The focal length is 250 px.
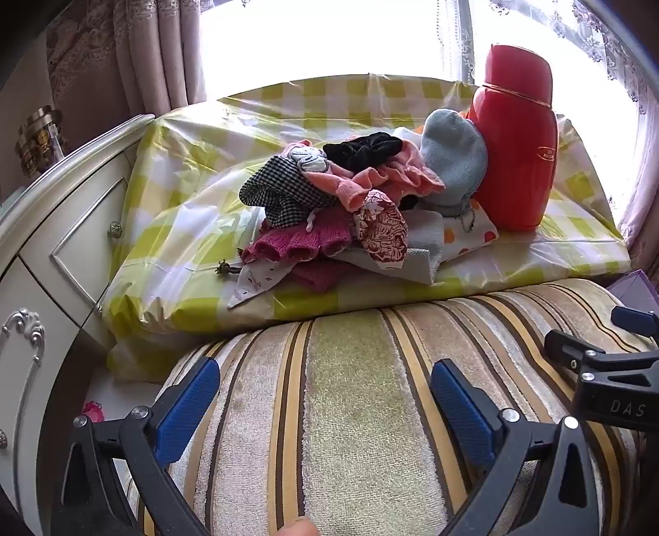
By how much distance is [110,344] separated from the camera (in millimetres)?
243

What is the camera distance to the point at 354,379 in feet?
0.40

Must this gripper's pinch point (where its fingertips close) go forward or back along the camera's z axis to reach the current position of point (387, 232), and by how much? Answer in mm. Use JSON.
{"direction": "forward", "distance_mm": 35}

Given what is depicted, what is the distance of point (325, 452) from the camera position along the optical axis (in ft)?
0.29

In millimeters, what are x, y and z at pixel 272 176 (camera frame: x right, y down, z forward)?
(-48, -98, 213)

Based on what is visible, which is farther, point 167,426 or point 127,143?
point 127,143

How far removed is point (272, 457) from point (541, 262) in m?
0.30

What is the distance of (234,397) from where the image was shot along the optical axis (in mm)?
123

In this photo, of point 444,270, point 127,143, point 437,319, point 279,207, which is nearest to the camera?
point 437,319

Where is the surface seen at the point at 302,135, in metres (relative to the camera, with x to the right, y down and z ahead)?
(-0.053, -0.349, 0.517)

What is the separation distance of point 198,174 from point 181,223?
0.14m

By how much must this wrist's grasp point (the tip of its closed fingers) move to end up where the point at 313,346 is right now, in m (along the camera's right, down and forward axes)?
(-0.007, 0.003, 0.022)

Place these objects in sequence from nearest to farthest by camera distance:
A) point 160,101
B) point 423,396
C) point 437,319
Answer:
1. point 423,396
2. point 437,319
3. point 160,101

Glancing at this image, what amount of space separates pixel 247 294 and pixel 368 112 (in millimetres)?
571

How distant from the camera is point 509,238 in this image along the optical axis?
0.780 feet

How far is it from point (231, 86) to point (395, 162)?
629mm

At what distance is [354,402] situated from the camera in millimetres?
109

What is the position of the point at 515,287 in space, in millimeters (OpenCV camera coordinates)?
(188, 3, 199)

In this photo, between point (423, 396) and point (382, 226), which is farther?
point (382, 226)

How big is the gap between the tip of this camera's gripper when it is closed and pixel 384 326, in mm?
50

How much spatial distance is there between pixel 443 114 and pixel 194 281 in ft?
1.08

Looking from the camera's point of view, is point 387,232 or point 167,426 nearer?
point 167,426

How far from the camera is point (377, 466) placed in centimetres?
7.8

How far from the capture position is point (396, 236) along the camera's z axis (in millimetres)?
164

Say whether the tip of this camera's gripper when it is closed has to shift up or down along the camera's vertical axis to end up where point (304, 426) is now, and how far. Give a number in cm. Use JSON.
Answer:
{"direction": "down", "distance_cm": 2.8}

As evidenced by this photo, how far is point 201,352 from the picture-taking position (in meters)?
0.20

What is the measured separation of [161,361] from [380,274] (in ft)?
0.91
